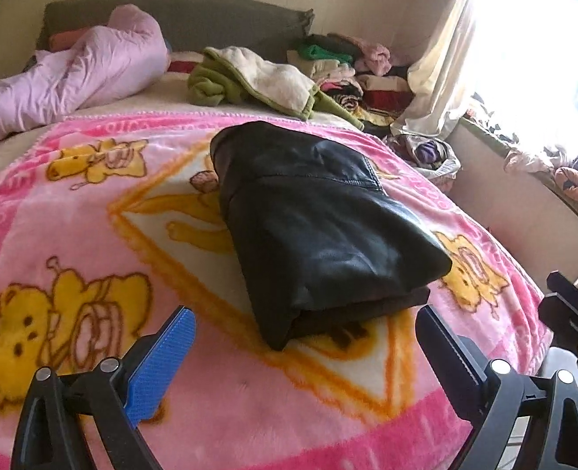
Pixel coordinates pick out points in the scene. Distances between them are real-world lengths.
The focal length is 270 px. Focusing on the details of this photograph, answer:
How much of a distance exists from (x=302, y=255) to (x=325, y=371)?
0.110 meters

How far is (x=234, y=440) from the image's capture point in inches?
6.28

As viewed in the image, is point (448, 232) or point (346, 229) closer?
point (346, 229)

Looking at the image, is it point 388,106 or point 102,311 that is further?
point 388,106

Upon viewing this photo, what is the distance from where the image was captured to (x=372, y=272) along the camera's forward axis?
0.763ft

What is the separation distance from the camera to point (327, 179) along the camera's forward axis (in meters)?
0.306

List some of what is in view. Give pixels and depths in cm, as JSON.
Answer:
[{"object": "pink blanket", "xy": [260, 452], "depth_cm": 15.6}]

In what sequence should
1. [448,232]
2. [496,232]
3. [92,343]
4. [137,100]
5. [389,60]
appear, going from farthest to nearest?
[389,60] → [496,232] → [137,100] → [448,232] → [92,343]

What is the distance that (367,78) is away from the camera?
1.583 m

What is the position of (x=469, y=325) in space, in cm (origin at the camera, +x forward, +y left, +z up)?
(30.6, -25.2, -12.9)

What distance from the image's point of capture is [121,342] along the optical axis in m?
0.191

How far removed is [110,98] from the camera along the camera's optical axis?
0.713m

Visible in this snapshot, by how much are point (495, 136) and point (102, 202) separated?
83.53 inches

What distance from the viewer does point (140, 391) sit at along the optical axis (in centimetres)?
6.4

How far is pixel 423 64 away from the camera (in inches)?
60.73

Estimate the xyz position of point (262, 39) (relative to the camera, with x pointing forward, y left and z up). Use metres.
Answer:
(1.643, 0.216, 1.462)

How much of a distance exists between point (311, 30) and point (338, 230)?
2.367m

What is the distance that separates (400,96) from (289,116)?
1280 mm
